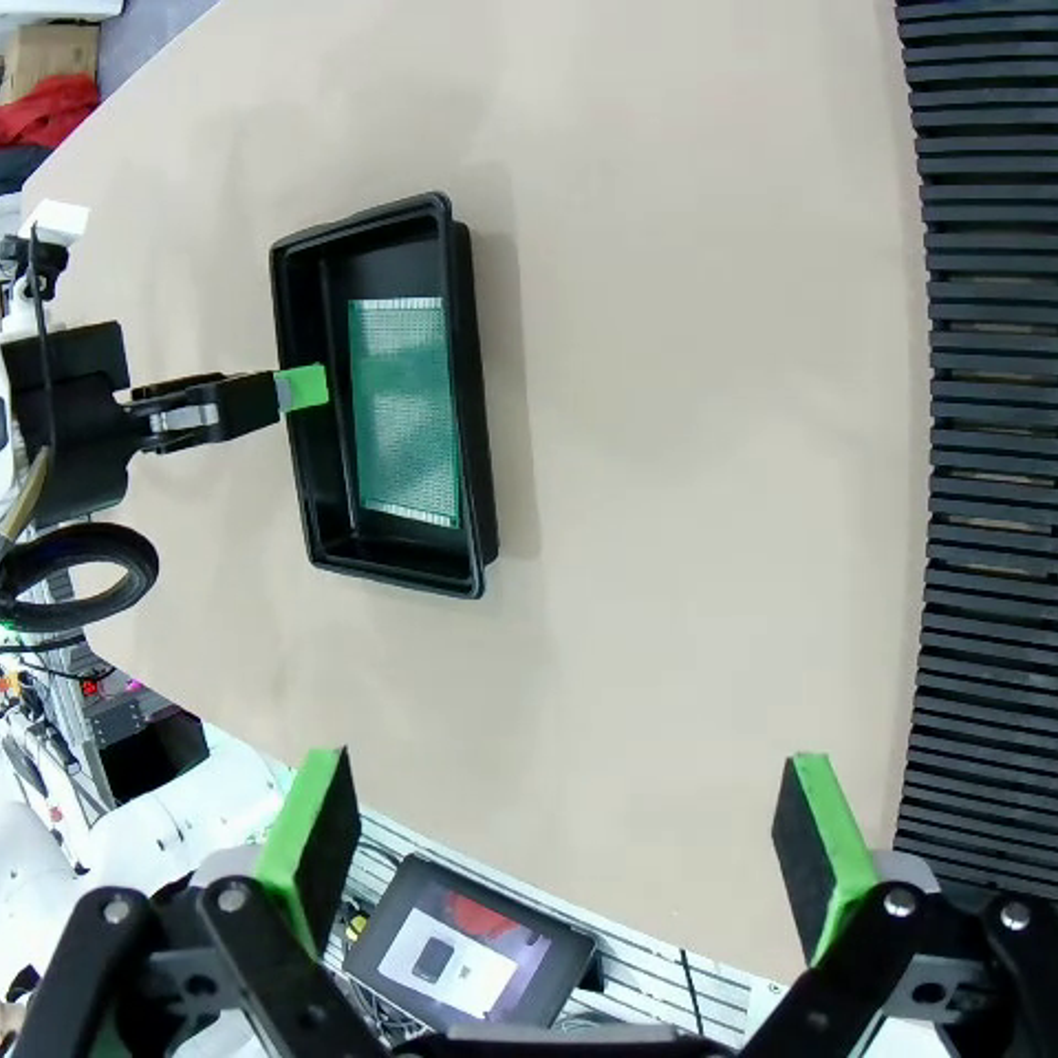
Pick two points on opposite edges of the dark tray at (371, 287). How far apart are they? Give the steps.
Actual size: about 19.2 cm
Opposite edges: (366, 212), (401, 585)
Size in pixels = sqrt((401 - 366)^2 + (585 - 212)^2) = 375 px
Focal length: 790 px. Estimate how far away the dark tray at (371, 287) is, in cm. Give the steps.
Distance = focal length * actual size / size in pixels = 790 * 19.2 / 375 = 40.4 cm
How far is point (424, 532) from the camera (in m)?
0.429
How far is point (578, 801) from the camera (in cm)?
41.4
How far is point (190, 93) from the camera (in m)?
0.469
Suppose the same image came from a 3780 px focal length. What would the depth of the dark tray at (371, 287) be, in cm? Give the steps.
Distance = focal length * actual size / size in pixels = 3780 * 19.2 / 375 = 193.5 cm
